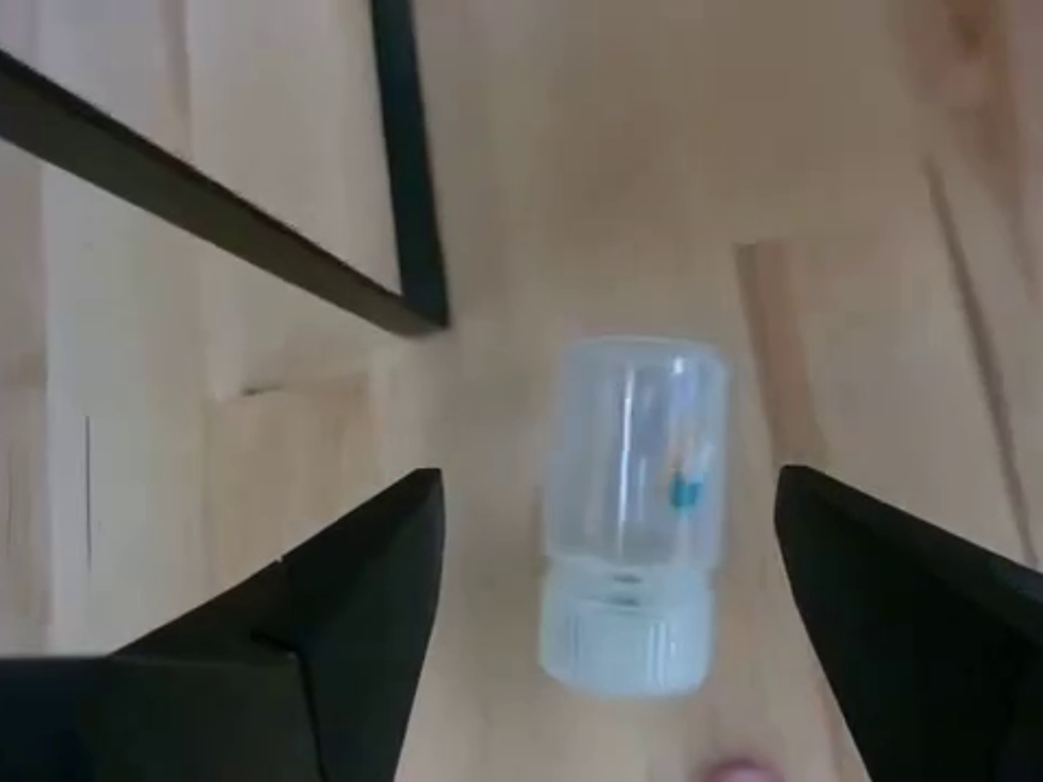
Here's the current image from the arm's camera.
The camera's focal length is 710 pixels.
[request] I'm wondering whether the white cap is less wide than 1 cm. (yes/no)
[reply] no
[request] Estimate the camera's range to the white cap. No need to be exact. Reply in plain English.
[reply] The depth at the white cap is 14 cm.
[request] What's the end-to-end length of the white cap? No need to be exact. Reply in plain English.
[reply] Measured end to end, the white cap is approximately 3 cm.
